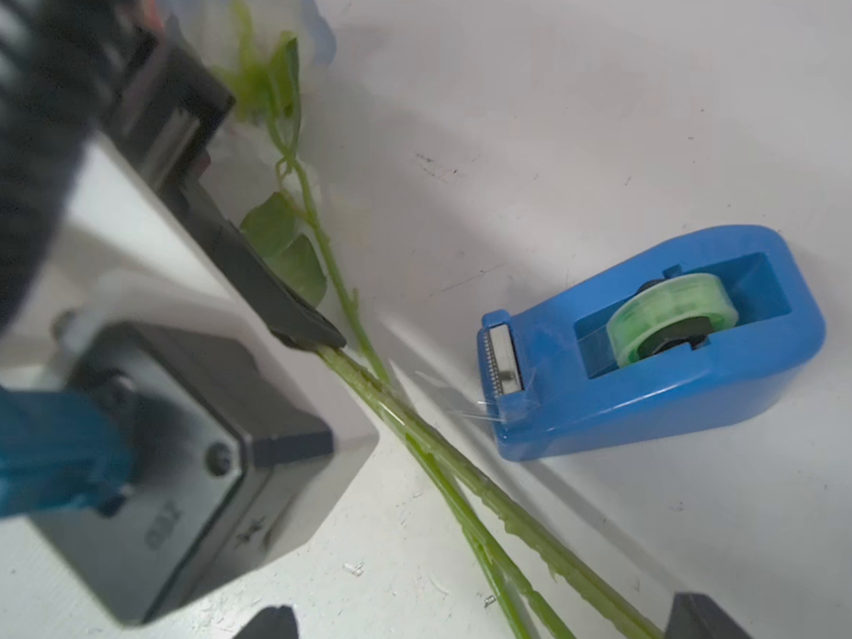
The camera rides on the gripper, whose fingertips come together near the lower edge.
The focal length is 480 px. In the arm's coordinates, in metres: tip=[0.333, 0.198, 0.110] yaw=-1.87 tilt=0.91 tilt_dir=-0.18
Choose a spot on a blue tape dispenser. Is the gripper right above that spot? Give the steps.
Blue tape dispenser: at (658, 350)
Spot straight below the gripper: (479, 607)
Offset right in the picture ≈ 0.068 m
Offset up in the picture ≈ 0.078 m
Picture right, in the arm's axes = (cos(yaw), sin(yaw)) = (cos(-1.87), sin(-1.87)) = (-0.295, -0.956)
Picture up, in the arm's axes = (-sin(yaw), cos(yaw)) = (0.956, -0.295)
Move = offset right · picture right + offset up · picture up = 0.068 · (-0.295, -0.956) + 0.078 · (0.956, -0.295) = (0.055, -0.088) m
New position = tip + move = (0.333, 0.198) + (0.055, -0.088) = (0.388, 0.110) m
Distance to move = √(0.055² + (-0.088)²) = 0.104 m
Lined up (within 0.02 m)? 0.104 ≥ 0.02, so no
